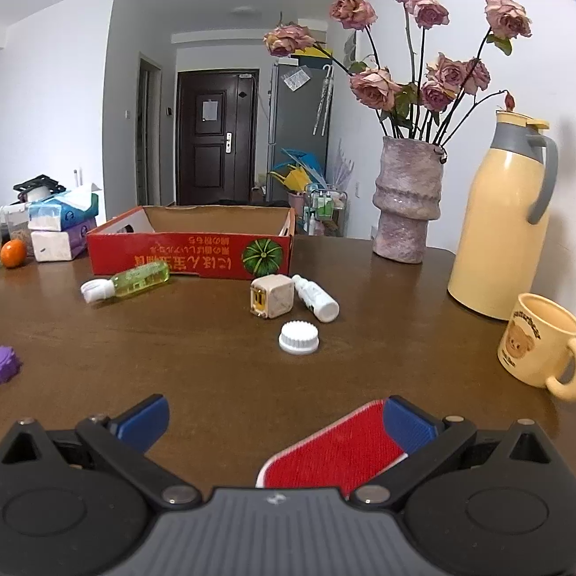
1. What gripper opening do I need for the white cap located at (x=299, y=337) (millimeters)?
Around 41mm across.
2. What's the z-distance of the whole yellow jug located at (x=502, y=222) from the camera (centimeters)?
I'd say 37.4cm.
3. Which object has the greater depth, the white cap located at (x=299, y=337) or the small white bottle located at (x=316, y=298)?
The small white bottle is more distant.
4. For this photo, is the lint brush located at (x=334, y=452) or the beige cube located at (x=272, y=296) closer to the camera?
The lint brush is closer to the camera.
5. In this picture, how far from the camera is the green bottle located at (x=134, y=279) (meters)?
0.427m.
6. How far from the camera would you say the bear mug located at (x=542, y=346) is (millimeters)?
272mm, roughly.
